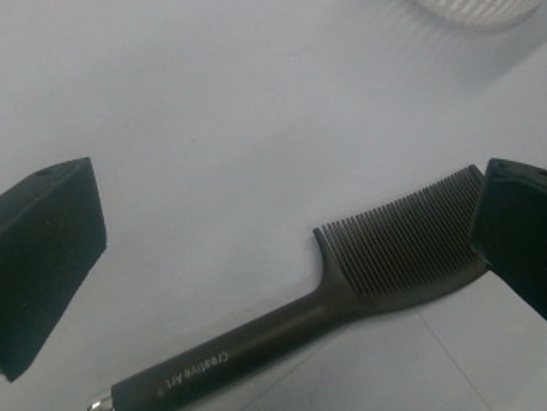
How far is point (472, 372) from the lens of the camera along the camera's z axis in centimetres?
17.4

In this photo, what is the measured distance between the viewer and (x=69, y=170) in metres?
0.08

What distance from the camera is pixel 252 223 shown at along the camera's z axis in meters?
0.18

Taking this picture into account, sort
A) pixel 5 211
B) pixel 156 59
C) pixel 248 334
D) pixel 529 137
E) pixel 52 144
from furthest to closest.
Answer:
pixel 529 137
pixel 156 59
pixel 52 144
pixel 248 334
pixel 5 211

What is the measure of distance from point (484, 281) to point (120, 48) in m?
0.23

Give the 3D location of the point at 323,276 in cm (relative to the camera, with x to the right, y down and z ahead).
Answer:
(2.3, 3.2, 17.0)

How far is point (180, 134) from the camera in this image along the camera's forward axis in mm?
188

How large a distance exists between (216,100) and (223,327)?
11.6 centimetres

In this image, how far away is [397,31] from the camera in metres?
0.23

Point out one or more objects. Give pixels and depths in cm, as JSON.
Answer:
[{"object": "comb", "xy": [346, 300], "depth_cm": 16.5}]

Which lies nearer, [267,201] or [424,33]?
[267,201]

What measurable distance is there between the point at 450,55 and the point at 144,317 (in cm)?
23.1

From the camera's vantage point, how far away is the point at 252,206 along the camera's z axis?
0.18 meters

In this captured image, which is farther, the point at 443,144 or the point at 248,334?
the point at 443,144

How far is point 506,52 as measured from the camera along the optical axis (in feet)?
0.79

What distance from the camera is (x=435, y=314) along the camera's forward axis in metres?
0.18

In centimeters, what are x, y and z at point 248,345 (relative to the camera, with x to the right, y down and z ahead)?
(-1.0, 5.6, 14.9)

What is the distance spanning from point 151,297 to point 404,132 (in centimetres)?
15.8
